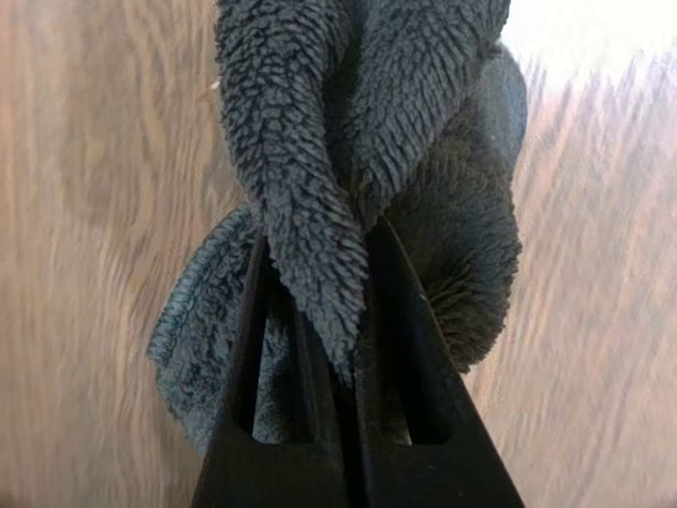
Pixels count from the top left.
1. Answer this for the image: the spot at pixel [670, 291] closer to the camera than the spot at pixel [175, 5]? True or false?
false
2. Can you tell how far the spot at pixel [165, 156] is from the camera?
39.3 cm from the camera.
3. Find the distance between the spot at pixel [134, 41] and the camera.
About 36.4 cm.
4. Distance of the spot at pixel [159, 8] relative to the spot at pixel [645, 159]?
About 27.2 cm apart.
5. Can you measure the spot at pixel [175, 5] to the spot at pixel [569, 270]?
My estimate is 26.7 cm.
